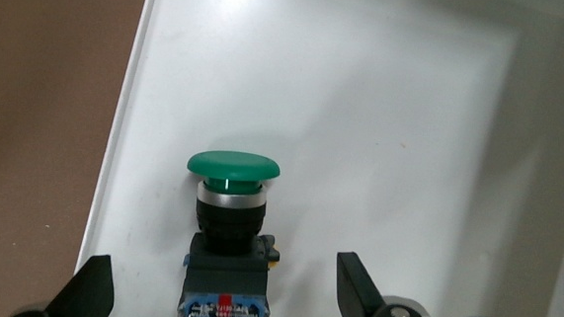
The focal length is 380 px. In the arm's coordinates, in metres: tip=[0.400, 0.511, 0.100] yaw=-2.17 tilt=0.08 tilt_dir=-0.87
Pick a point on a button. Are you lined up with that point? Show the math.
Button: at (226, 245)
Spot straight below the gripper: (225, 262)
Offset right in the picture ~ 0.002 m
Offset up in the picture ~ 0.011 m
Picture right, in the arm's axes = (cos(yaw), sin(yaw)) = (cos(-2.17), sin(-2.17)) = (-0.564, -0.826)
Picture up, in the arm's axes = (-sin(yaw), cos(yaw)) = (0.826, -0.564)
Move = offset right * picture right + offset up * picture up = 0.002 * (-0.564, -0.826) + 0.011 * (0.826, -0.564) = (0.008, -0.008) m
Goal = tip + move = (0.400, 0.511) + (0.008, -0.008) = (0.408, 0.503) m
Length of the move = sqrt(0.008**2 + (-0.008)**2) = 0.011 m
Lined up (within 0.02 m)? 0.011 < 0.02, so yes
